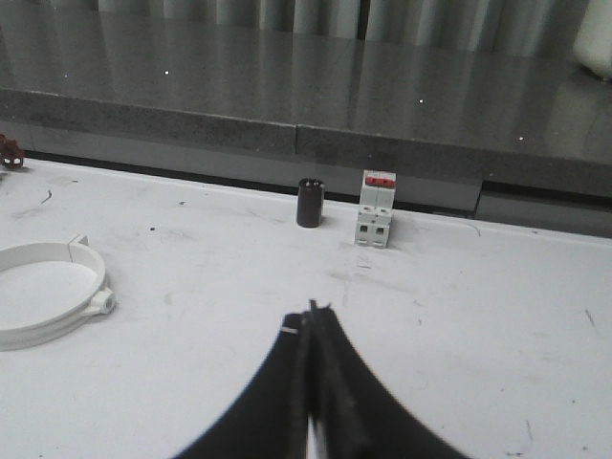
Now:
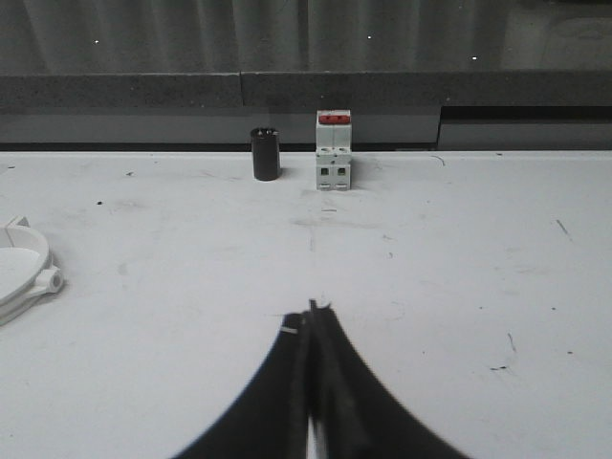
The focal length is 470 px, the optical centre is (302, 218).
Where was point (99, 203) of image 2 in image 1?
[152, 229]
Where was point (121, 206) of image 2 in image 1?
[172, 235]
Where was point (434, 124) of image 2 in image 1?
[474, 194]
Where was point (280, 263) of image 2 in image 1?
hidden
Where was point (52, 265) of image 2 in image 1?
[106, 287]
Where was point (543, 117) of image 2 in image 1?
[582, 202]
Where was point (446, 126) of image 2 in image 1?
[485, 198]
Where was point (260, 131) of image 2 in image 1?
[308, 182]
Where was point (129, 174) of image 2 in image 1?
[182, 203]
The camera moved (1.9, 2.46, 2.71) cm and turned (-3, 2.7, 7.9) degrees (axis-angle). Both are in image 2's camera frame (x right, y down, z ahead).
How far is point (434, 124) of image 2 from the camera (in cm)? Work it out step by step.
Same point in image 1: (474, 194)
Lens distortion: small
Corrected for the turn = (474, 194) rotated by (3, -2.7, -7.9) degrees = (444, 148)
Disparity in y = 148 − 124 = 24 px
Pixels from centre = 148 − 218 = -70 px
Depth = (focal length × move down − pixels from centre × move ahead) / disparity = (470 × 2.46 − (-70) × 2.71) / 24 = (1156.2 − (-189.7)) / 24 = 1345.9 / 24 = 56.1 cm
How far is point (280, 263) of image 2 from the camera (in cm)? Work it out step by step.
Same point in image 1: hidden, so can't triangulate
Depth by eye ≈ 39.3 cm
